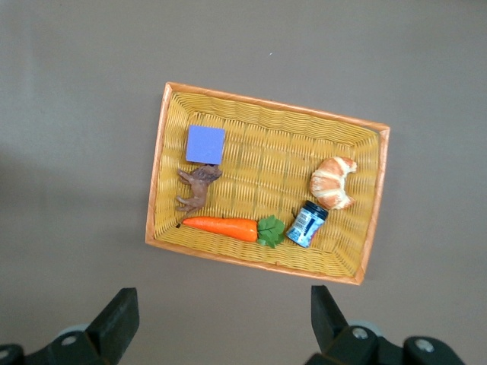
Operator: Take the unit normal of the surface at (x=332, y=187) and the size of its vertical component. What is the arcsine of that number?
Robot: ~88°
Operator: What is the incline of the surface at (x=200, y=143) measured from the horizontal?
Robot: ~3°
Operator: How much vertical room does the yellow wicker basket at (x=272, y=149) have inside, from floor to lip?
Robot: ~7.0 cm
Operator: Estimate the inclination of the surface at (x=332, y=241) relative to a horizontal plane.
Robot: ~9°
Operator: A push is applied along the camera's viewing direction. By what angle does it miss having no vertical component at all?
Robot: ~88°
